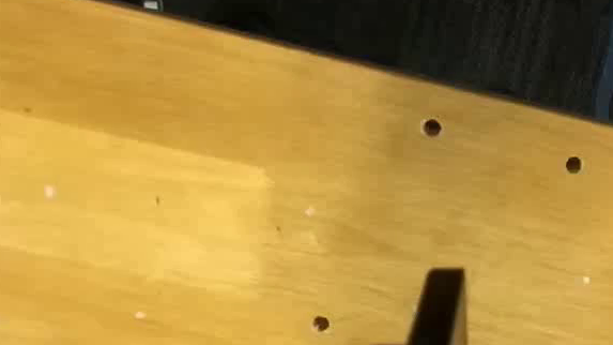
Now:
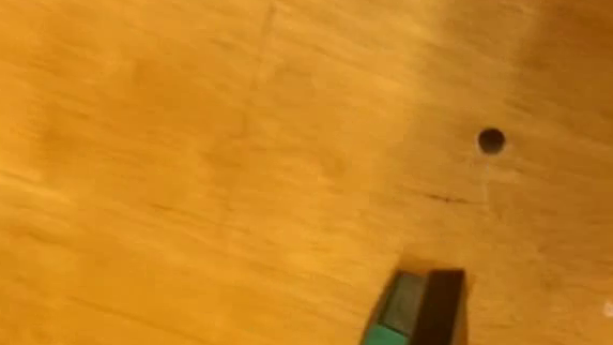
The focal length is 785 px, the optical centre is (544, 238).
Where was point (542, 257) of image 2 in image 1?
out of view
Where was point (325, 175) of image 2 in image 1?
out of view
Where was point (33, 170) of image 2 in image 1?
out of view
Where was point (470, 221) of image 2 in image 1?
out of view
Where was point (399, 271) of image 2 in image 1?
out of view
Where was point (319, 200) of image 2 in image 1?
out of view
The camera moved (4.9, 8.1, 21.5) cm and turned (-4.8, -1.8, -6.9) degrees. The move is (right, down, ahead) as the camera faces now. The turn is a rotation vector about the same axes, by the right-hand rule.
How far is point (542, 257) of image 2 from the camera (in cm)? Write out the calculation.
Same point in image 1: out of view, so can't triangulate
Estimated depth ≈ 27.8 cm
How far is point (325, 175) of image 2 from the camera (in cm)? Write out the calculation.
Same point in image 1: out of view, so can't triangulate
Estimated depth ≈ 26.9 cm
